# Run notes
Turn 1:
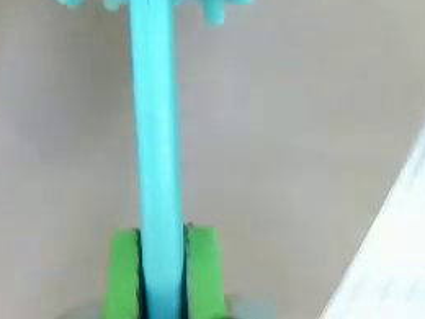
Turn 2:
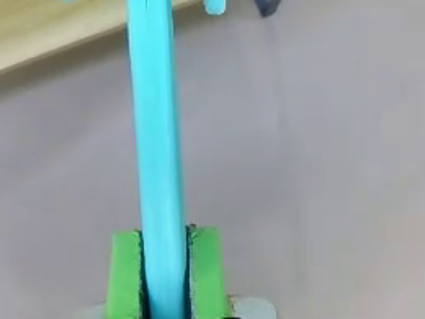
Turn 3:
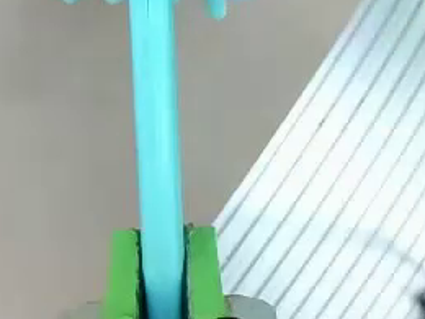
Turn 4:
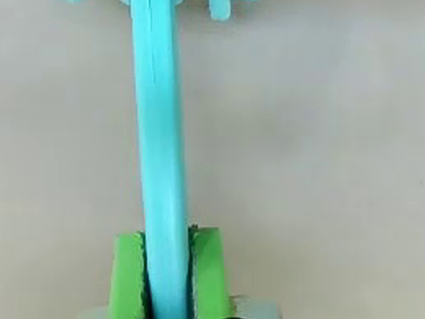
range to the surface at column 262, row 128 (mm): 234
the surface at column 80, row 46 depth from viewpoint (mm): 237
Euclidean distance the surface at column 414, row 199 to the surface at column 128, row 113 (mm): 121
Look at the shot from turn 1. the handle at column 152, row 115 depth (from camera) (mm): 128
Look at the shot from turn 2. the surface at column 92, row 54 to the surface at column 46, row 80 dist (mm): 51
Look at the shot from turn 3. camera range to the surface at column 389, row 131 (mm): 789
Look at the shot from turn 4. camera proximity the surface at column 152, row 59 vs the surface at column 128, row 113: surface at column 152, row 59
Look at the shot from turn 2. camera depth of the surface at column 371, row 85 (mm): 550
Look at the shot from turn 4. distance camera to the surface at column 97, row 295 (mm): 243
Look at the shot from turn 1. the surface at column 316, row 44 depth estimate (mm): 463
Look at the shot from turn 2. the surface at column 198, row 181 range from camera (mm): 551
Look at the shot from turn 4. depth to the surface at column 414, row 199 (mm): 232
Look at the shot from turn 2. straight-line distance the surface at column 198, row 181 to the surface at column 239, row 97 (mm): 86
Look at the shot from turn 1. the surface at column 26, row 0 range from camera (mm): 425
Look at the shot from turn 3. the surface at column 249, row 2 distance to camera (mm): 601
